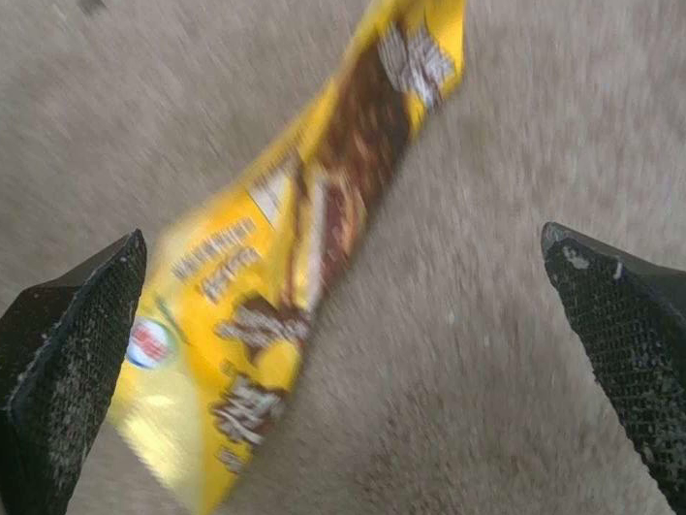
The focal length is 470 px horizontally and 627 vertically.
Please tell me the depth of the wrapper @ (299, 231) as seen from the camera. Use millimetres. 184 mm.
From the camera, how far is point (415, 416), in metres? 0.188 m.
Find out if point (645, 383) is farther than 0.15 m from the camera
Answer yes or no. No.
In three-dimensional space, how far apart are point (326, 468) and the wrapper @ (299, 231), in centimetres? 6.9 cm.
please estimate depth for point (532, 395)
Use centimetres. 19.0 cm.
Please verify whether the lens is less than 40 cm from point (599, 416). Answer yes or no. Yes.
